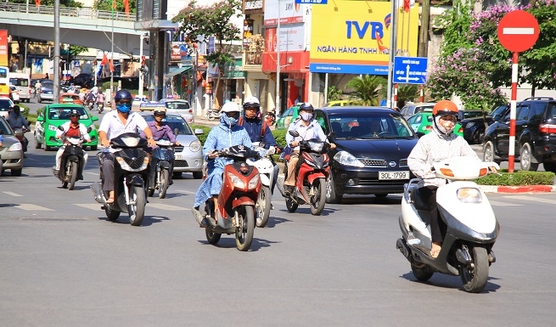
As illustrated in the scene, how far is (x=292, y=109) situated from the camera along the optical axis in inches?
1871

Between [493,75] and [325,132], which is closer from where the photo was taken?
[325,132]

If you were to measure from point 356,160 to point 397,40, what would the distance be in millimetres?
47201

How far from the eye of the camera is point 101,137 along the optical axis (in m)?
13.8

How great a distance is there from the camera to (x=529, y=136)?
25.1 m

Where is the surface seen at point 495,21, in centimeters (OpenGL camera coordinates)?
(820, 535, -3878)

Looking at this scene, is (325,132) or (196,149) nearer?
(325,132)

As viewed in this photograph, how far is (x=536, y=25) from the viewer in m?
20.7

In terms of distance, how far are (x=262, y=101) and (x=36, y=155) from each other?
1553 inches

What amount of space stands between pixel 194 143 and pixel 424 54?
76.4 ft

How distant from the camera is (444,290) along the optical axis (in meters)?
8.79

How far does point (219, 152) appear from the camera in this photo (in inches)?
445

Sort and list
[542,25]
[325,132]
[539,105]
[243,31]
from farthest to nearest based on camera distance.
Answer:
[243,31] → [542,25] → [539,105] → [325,132]

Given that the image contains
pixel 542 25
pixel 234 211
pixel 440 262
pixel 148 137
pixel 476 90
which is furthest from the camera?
pixel 476 90

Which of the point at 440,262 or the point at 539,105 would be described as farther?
the point at 539,105

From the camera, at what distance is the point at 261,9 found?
7394cm

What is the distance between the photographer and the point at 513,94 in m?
20.8

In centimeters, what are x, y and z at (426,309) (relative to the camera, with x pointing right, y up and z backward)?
(113, -111, -781)

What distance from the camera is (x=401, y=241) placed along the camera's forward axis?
9344mm

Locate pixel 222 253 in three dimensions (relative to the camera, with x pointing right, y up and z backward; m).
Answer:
(-0.59, -0.96, -10.96)

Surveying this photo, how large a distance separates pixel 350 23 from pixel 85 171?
3811 centimetres

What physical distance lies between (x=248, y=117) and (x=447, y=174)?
5675 millimetres

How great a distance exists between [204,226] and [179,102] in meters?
43.3
